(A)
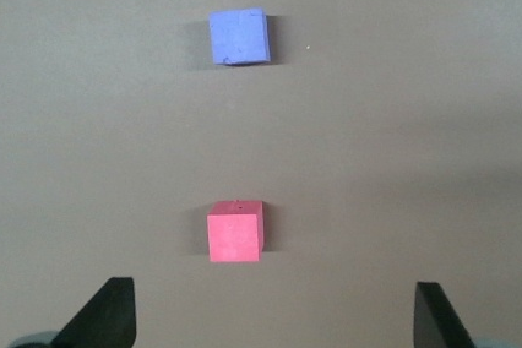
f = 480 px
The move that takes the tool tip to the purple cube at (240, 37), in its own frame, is 6.4 centimeters left, 13.3 centimeters up and 38.8 centimeters forward.
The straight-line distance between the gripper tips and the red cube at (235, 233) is 41.5 centimeters.
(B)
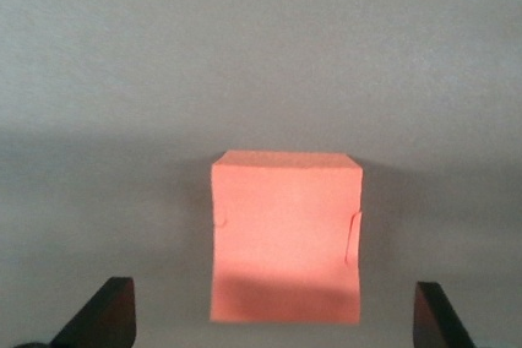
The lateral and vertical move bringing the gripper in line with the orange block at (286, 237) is 0.3 centimeters right and 1.9 centimeters up.
